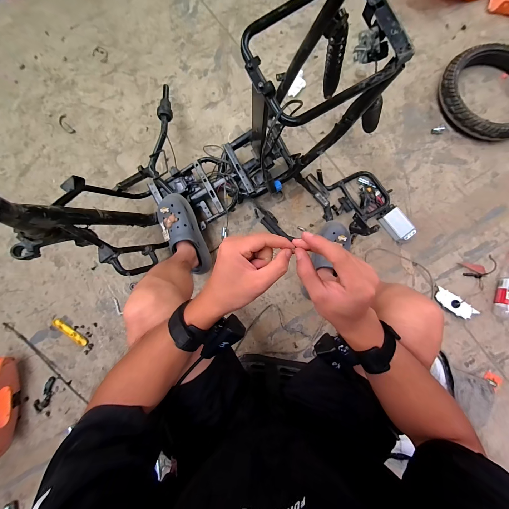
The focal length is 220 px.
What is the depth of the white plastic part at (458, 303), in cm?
77.3
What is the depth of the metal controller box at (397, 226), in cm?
80.7
